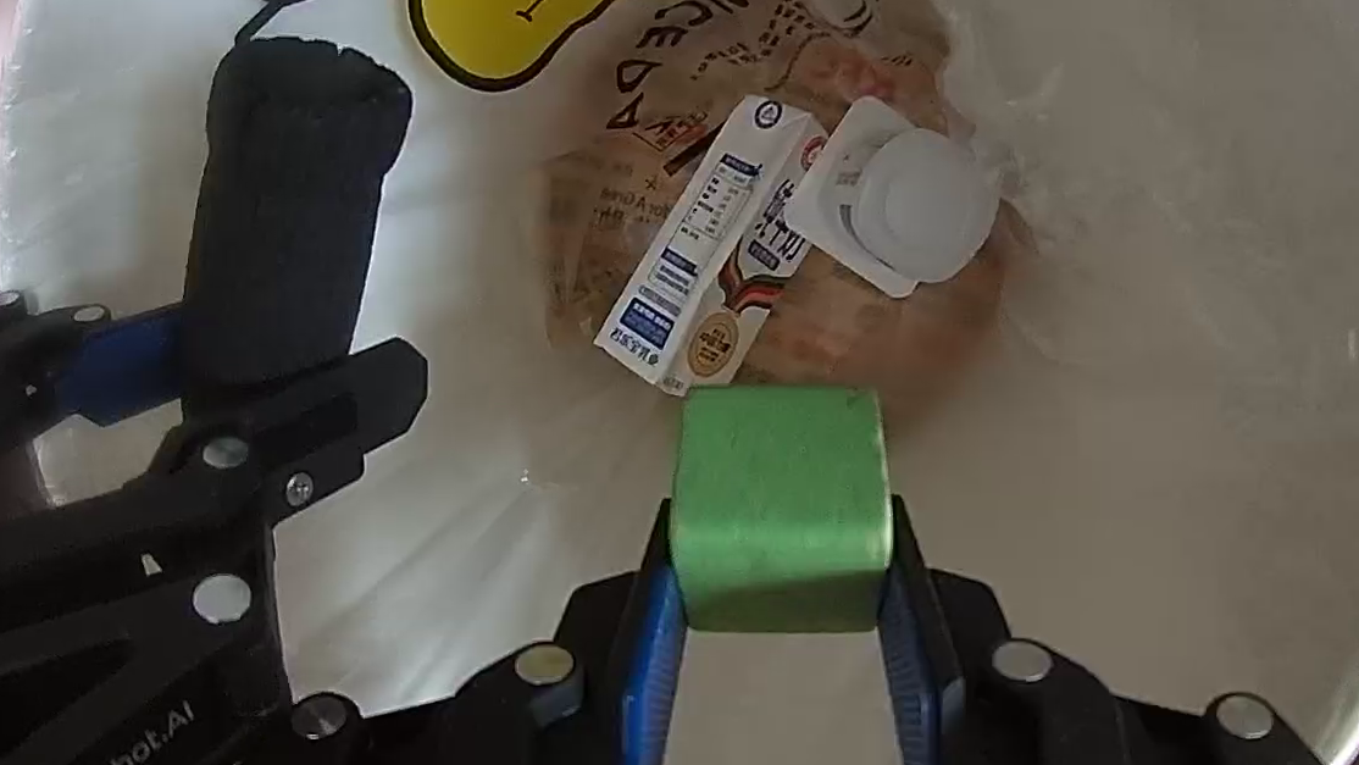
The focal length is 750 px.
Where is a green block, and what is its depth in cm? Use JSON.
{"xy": [783, 532], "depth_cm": 9.7}
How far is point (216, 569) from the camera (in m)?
0.068
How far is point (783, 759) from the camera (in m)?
0.159
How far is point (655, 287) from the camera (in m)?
0.292
